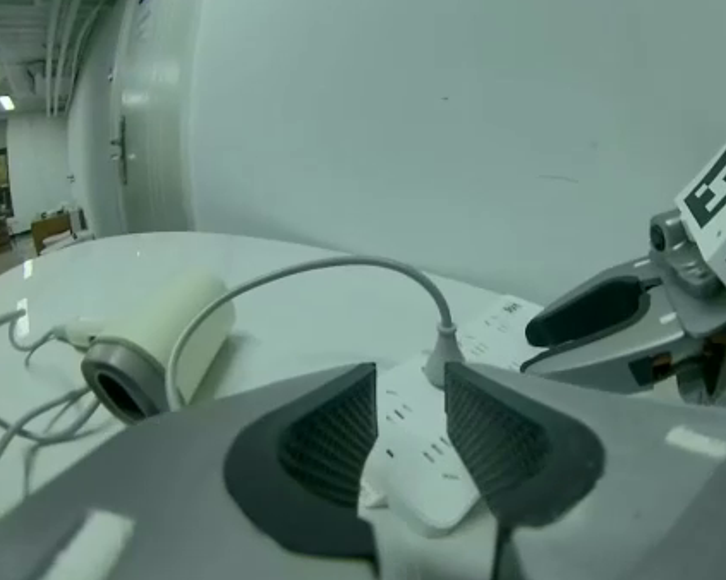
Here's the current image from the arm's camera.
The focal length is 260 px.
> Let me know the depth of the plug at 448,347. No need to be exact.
15 cm
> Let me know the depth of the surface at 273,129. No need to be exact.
42 cm
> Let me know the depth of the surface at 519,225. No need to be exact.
29 cm
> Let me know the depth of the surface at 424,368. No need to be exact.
17 cm
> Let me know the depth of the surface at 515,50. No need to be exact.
19 cm
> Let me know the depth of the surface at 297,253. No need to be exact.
43 cm
